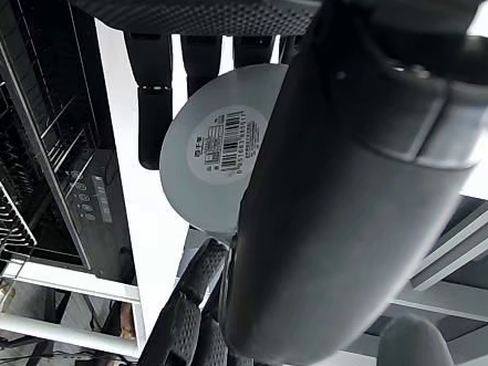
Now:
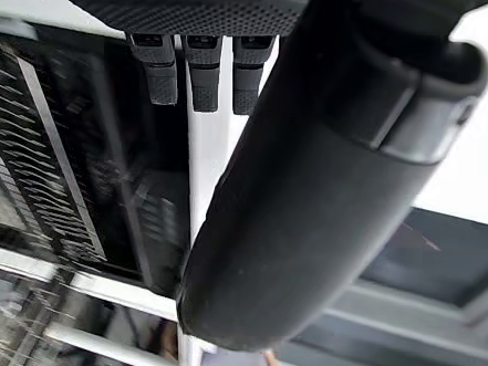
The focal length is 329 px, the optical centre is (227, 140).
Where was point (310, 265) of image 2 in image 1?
on the gripper
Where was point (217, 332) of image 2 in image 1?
on the gripper
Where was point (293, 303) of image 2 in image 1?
on the gripper
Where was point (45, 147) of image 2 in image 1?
out of view
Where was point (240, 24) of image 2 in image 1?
on the gripper
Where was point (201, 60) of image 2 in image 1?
on the gripper
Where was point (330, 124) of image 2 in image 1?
on the gripper
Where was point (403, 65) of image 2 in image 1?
on the gripper
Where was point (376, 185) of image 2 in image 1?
on the gripper
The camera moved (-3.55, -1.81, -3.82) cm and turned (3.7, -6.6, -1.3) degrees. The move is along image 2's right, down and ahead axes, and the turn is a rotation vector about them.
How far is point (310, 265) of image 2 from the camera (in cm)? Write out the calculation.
Same point in image 1: it moves with the camera, so can't triangulate
Depth ≈ 5.5 cm
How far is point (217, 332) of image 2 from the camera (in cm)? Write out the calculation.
Same point in image 1: it moves with the camera, so can't triangulate
Depth ≈ 6.9 cm
